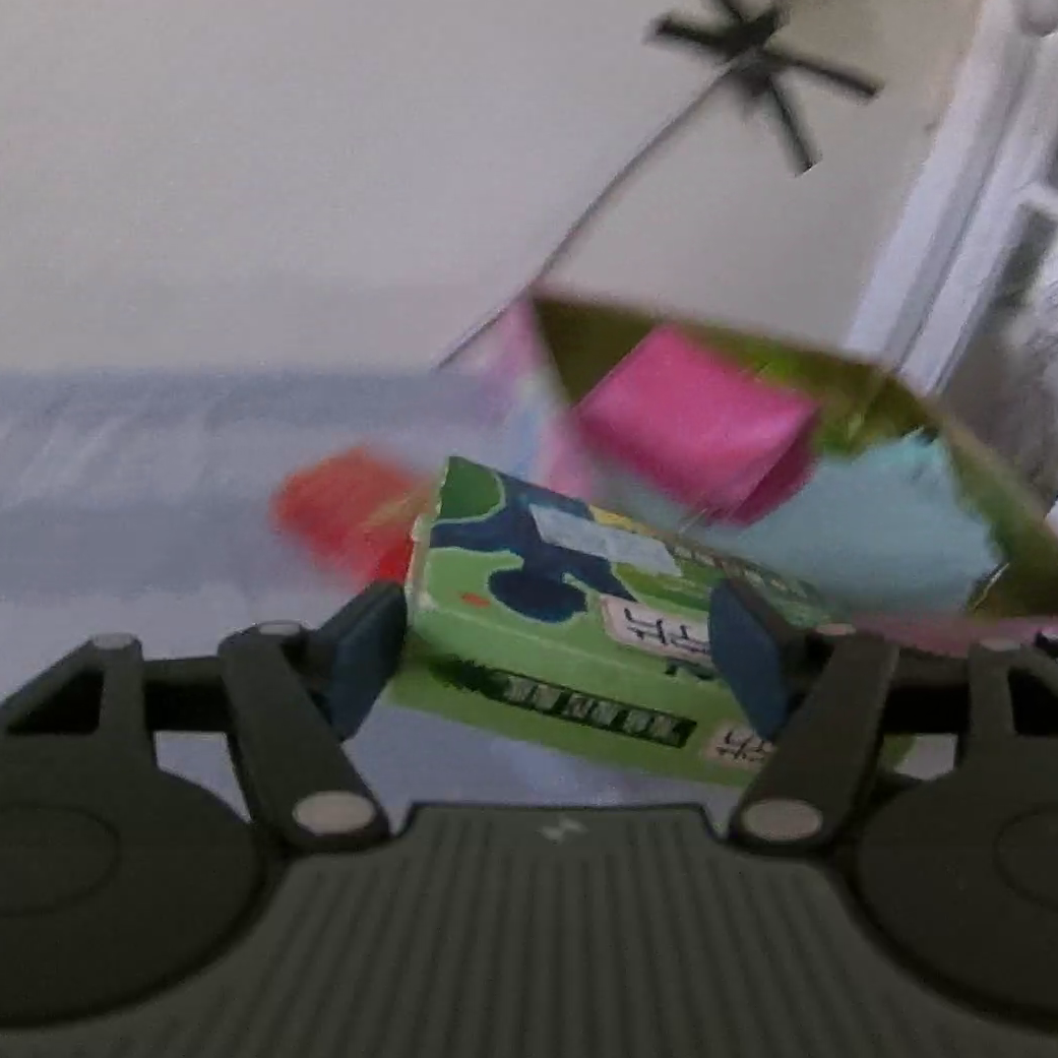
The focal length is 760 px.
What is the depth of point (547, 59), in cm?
38.8
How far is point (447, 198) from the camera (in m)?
0.41
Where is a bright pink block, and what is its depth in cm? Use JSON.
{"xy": [698, 417], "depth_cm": 32.1}
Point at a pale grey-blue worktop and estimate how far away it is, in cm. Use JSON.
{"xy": [17, 498], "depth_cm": 26.4}
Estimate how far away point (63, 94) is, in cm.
27.1
